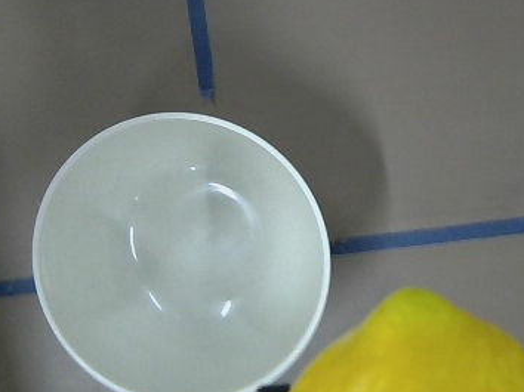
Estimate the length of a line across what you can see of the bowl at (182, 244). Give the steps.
Real size ≈ 15.1 cm
Edges: (33, 261), (329, 261)
Size in the image = 329 − 33 = 296 px
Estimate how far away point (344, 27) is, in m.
0.404
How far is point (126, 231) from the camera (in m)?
0.406
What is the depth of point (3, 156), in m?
0.417
